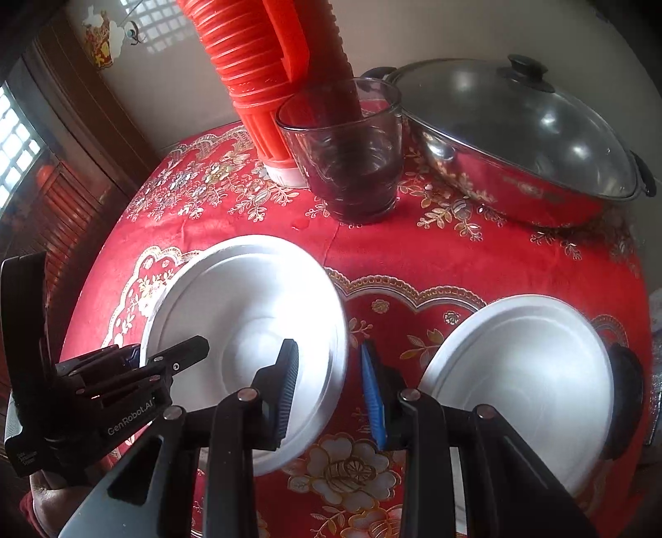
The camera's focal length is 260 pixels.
Depth order question: does point <516, 404> come after point <456, 174> going away from the camera?
=> no
Depth order question: does point <188, 221> come after point <268, 308> going away from the camera?
=> yes
Depth order question: does point <480, 402> come after point <225, 193> going away from the camera?
=> no
Camera distance of point <144, 264> (cm)?
=> Estimated at 28.4 cm.
Find the distance between point <268, 308> and point <480, 402>. Answer in cm.
=> Around 15.9 cm.
Now find how far point <144, 264> is from point <456, 174>. Answer in cm.
=> Best guess: 37.6 cm.
